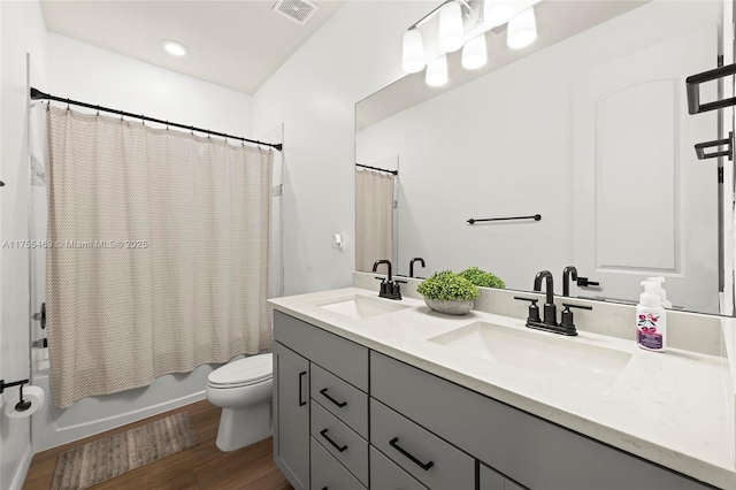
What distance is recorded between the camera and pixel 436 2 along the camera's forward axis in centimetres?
143

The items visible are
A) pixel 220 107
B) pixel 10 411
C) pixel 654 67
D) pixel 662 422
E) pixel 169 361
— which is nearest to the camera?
pixel 662 422

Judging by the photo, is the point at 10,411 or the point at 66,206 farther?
the point at 66,206

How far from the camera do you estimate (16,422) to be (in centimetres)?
146

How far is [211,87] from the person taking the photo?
2816mm

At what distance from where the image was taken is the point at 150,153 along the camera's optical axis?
2.09m

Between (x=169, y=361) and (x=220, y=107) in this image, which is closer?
(x=169, y=361)

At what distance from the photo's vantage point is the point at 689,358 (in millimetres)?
778

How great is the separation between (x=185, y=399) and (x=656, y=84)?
2.98 meters

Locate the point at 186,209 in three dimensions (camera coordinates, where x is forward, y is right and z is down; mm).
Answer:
(2232, -1307, -253)

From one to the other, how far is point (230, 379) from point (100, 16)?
2398 mm

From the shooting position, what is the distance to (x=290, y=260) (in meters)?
2.54

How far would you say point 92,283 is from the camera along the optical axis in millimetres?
1872

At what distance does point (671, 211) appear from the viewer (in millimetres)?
857

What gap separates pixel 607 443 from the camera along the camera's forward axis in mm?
497

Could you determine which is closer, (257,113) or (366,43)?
(366,43)

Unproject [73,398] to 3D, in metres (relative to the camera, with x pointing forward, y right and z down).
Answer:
(1.80, -1.72, 0.90)

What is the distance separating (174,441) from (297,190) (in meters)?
1.81

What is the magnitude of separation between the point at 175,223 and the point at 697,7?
2652 mm

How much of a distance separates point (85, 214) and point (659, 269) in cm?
272

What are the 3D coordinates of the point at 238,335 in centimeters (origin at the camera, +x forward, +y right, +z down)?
(242, -101, 71)

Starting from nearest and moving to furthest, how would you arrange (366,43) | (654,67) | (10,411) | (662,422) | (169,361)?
(662,422) < (654,67) < (10,411) < (366,43) < (169,361)

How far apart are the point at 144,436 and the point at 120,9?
2630 mm
